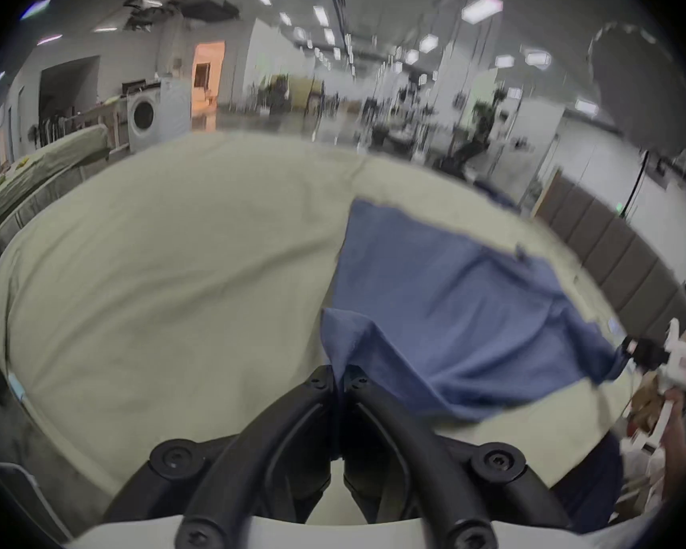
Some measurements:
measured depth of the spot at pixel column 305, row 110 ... 547.2 centimetres
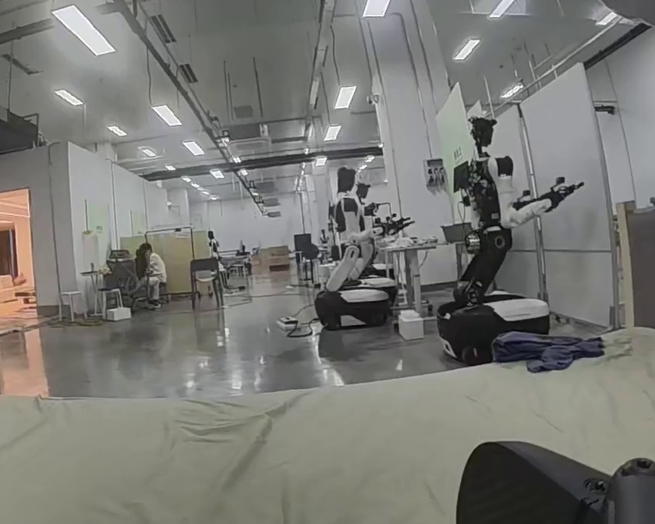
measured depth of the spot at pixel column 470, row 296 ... 287.5 centimetres
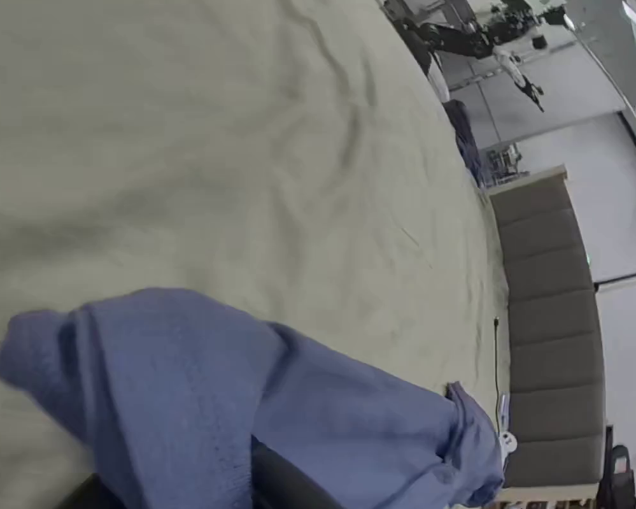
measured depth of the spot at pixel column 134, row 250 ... 15.1 centimetres
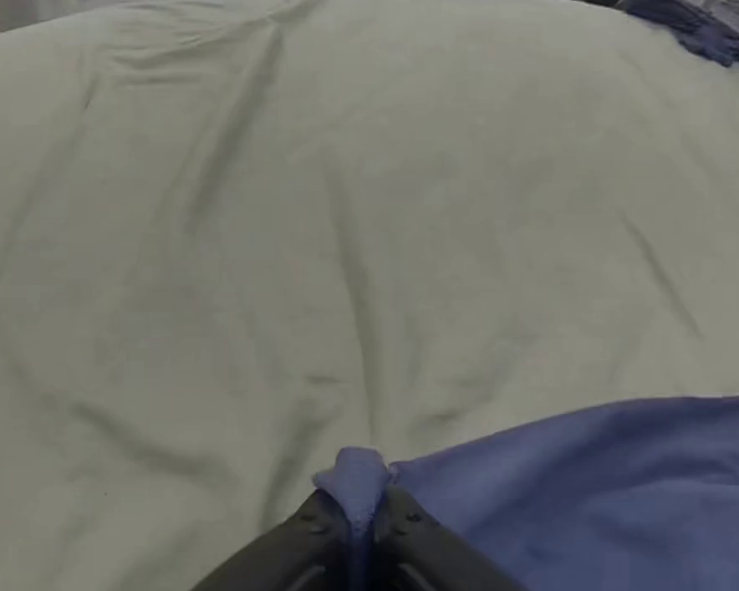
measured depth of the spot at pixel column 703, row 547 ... 16.6 centimetres
